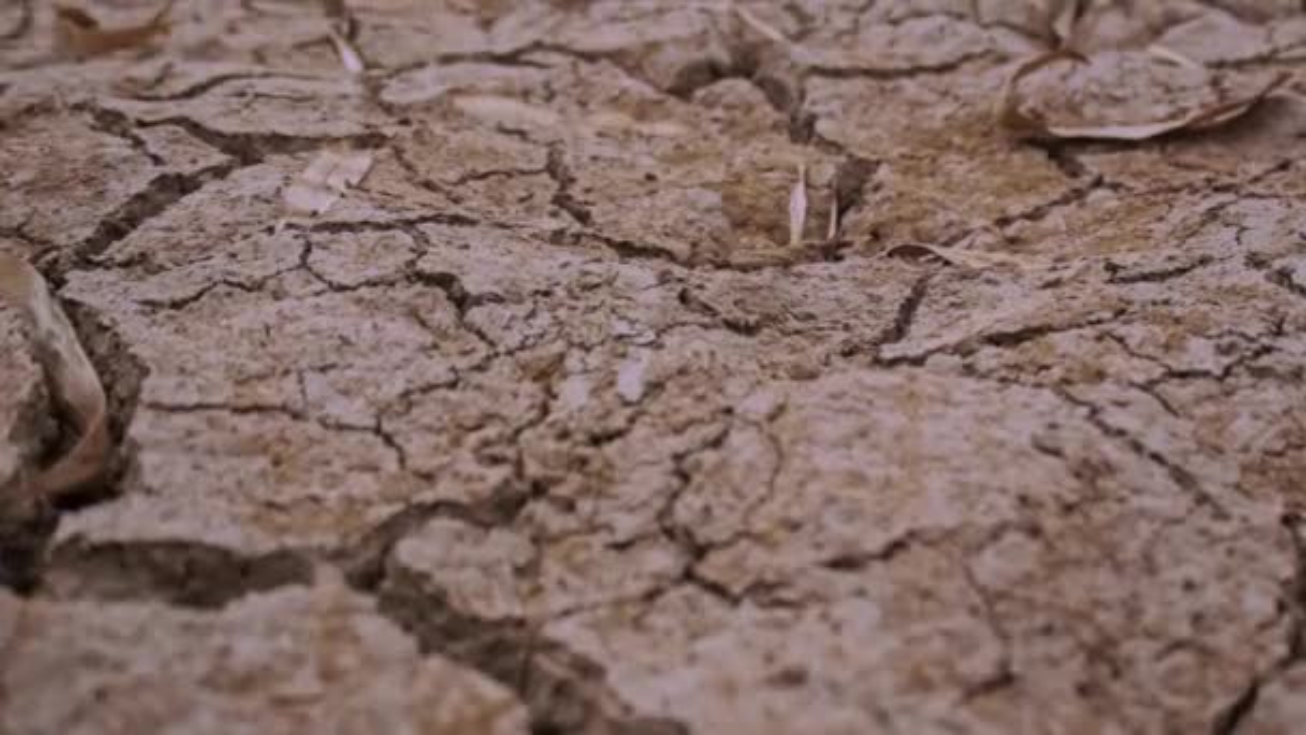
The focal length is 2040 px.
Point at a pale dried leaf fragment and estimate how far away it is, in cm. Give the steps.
Pixel: (1113, 130)
Edges: (997, 108), (1287, 80)
Span in the image = √((1287 - 997)² + (108 - 80)²) = 291 px
True span ≈ 8.2 cm
Distance from the camera = focal length × true span / span in the image = 2040 × 8.2 / 291 = 57.5 cm
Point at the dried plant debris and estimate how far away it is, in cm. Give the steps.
Pixel: (1145, 123)
Edges: (997, 104), (1289, 78)
Span in the image = √((1289 - 997)² + (104 - 78)²) = 293 px
True span ≈ 8.3 cm
Distance from the camera = focal length × true span / span in the image = 2040 × 8.3 / 293 = 57.8 cm
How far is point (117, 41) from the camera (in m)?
0.62
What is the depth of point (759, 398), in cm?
45.0
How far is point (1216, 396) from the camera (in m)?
0.45
